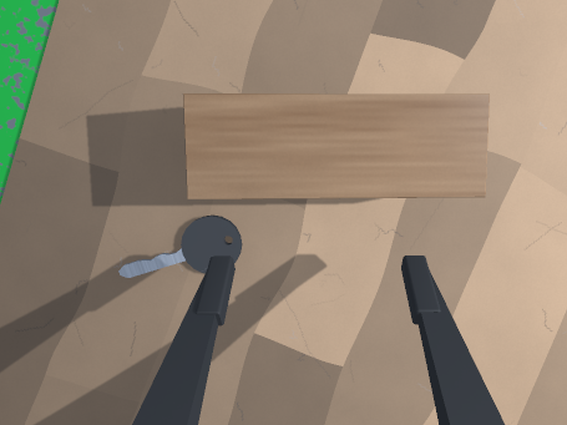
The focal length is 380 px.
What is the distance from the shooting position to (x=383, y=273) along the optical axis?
173 mm

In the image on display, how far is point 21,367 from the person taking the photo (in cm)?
19.3

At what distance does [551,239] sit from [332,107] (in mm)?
122

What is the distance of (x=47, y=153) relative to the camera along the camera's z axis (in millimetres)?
174

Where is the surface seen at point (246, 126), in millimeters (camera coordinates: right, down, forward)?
(-12, -29, 131)

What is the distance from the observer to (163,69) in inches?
6.46

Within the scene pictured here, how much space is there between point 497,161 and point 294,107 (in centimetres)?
9.7

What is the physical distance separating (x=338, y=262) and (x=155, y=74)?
0.11m

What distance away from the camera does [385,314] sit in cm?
17.6

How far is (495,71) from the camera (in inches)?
6.03

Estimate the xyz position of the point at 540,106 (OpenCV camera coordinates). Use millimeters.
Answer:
(113, -46, 154)

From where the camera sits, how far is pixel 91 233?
0.18 metres

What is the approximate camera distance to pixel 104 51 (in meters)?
0.17
